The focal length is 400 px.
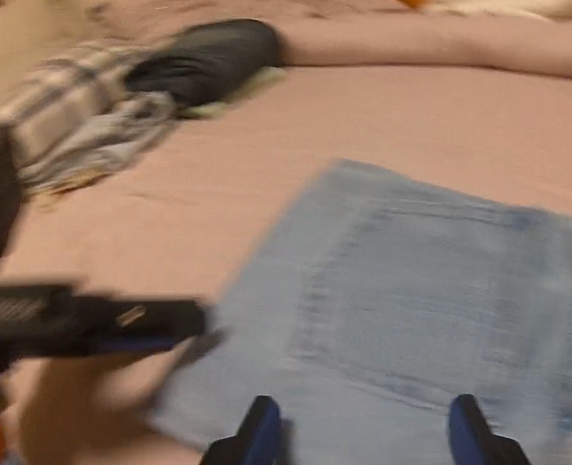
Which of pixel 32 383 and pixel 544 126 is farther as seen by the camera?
pixel 544 126

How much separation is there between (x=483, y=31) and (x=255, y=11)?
0.648 meters

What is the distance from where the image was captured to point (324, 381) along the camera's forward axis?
0.516 feet

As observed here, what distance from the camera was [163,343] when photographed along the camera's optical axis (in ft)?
0.553

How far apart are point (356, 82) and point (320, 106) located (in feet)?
0.310

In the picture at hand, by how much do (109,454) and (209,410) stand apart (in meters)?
0.064

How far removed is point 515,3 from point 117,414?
2.487 ft

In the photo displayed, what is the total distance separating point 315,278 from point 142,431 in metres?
0.118

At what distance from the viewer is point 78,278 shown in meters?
0.310

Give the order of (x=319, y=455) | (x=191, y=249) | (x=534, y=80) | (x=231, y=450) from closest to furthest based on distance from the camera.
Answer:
(x=231, y=450) → (x=319, y=455) → (x=191, y=249) → (x=534, y=80)

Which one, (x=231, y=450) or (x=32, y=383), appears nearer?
(x=231, y=450)

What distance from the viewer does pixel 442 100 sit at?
41.2cm

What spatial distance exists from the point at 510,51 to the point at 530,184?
1.069 feet

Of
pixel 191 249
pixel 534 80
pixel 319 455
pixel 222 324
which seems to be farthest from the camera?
pixel 534 80

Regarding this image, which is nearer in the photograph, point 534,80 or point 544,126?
point 544,126

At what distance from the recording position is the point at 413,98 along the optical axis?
431 millimetres

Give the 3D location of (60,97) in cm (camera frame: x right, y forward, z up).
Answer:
(-42.2, 61.8, 26.0)

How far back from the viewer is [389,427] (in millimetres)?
133

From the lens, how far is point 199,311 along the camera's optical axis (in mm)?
180

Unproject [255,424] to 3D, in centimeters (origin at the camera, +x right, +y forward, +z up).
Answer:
(-1.0, 9.9, -5.1)

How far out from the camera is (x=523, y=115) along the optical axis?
348 millimetres

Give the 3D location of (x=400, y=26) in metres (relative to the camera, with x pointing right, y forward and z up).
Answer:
(0.158, 0.545, 0.330)

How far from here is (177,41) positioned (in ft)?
2.014
